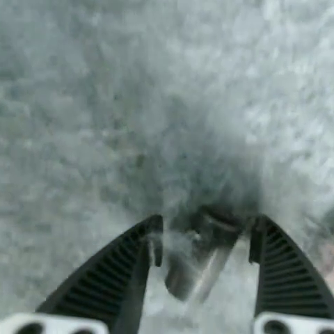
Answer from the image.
Prompt: Let me know whether the spot at pixel column 332, row 230 is farther from the camera than 10 inches. Answer in JSON.
Response: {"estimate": false}

Prompt: Which is at less depth: the spot at pixel column 25, row 233 or the dark metal bolt at pixel column 197, row 267? Answer in JSON.
Response: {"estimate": "dark metal bolt at pixel column 197, row 267"}

Prompt: I want to know how far the spot at pixel column 167, row 15 is from the camera. (in inches) A rough figure will do. Answer in JSON.
Response: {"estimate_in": 4}

Prompt: How far apart are the spot at pixel column 179, row 238 and the spot at pixel column 25, row 233 in real space, point to point (inches)? A rough figure will do. Answer in JSON.
Response: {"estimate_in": 3}

